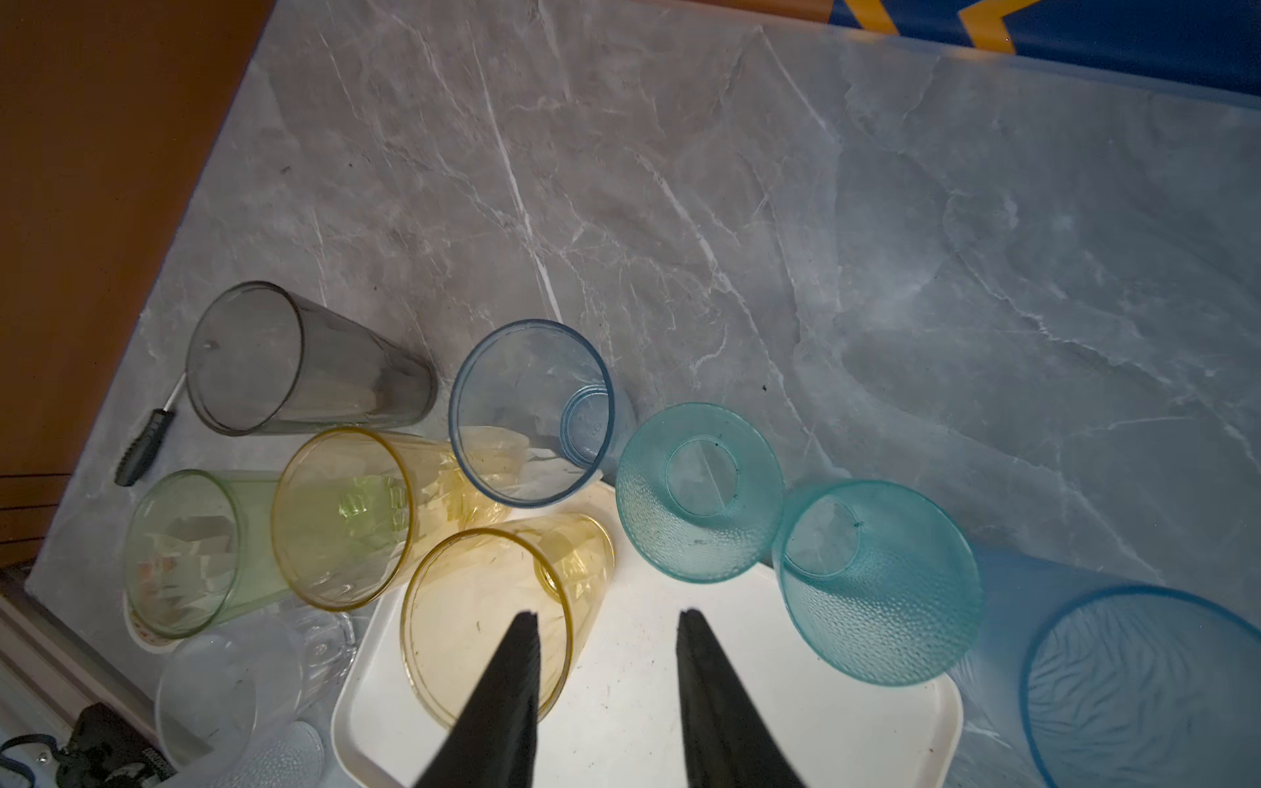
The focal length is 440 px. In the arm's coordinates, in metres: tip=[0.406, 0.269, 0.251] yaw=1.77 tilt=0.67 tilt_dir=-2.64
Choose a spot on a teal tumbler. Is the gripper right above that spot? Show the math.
Teal tumbler: at (672, 523)
Spot straight below the gripper: (671, 535)
Error right in the picture ≈ 0.000 m
Error up in the picture ≈ 0.006 m
Picture right, in the arm's axes = (cos(yaw), sin(yaw)) = (cos(1.77), sin(1.77)) = (-0.198, 0.980)
Picture up, in the arm's axes = (-sin(yaw), cos(yaw)) = (-0.980, -0.198)
Move = error right × picture right + error up × picture up = 0.000 × (-0.198, 0.980) + 0.006 × (-0.980, -0.198) = (-0.006, -0.001) m
Goal = tip + move = (0.406, 0.269) + (-0.006, -0.001) = (0.400, 0.268) m
Length of the move = √((-0.006)² + (-0.001)²) = 0.006 m
Lined up (within 0.02 m)? 0.006 < 0.02, so yes
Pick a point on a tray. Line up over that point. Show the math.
Tray: at (856, 734)
Spot straight below the gripper: (671, 535)
Error right in the picture ≈ 0.102 m
Error up in the picture ≈ -0.125 m
Picture right, in the arm's axes = (cos(yaw), sin(yaw)) = (cos(1.77), sin(1.77)) = (-0.198, 0.980)
Picture up, in the arm's axes = (-sin(yaw), cos(yaw)) = (-0.980, -0.198)
Move = error right × picture right + error up × picture up = 0.102 × (-0.198, 0.980) + (-0.125) × (-0.980, -0.198) = (0.102, 0.125) m
Goal = tip + move = (0.406, 0.269) + (0.102, 0.125) = (0.508, 0.394) m
Length of the move = √(0.102² + 0.125²) = 0.161 m
Lined up before moving (within 0.02 m)? 0.161 ≥ 0.02, so no
